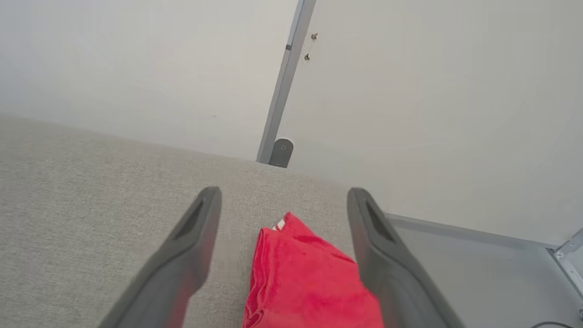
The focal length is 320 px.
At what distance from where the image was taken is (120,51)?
48.5 centimetres

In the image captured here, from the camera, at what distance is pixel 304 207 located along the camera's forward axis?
1.332 ft

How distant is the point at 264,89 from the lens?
1.807ft

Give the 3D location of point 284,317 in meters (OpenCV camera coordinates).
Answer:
(-0.005, 0.106, 0.231)

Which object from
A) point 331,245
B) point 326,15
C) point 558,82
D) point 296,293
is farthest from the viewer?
point 558,82

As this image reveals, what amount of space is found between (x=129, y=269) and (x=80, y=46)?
1.280 ft

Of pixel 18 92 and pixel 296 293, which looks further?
pixel 18 92

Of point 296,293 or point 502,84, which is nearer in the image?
point 296,293

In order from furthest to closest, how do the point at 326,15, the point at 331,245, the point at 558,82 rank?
the point at 558,82 > the point at 326,15 > the point at 331,245

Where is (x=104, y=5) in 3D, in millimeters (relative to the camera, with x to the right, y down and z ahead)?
(-270, -229, 439)

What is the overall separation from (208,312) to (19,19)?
501 mm

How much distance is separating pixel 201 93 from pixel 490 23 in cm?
49.3

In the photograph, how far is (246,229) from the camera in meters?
0.343

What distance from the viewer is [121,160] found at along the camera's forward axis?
366 millimetres

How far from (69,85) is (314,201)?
44.7 centimetres

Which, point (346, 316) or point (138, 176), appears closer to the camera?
point (346, 316)

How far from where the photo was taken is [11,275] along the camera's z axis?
0.766 ft

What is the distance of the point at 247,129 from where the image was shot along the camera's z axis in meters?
0.603

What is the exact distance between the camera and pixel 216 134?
60.3cm

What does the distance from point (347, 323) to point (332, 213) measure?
172mm

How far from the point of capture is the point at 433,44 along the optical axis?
53.1 centimetres

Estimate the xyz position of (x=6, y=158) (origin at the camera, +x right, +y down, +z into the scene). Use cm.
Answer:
(-29.0, -0.5, 31.3)

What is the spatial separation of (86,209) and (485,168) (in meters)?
0.753
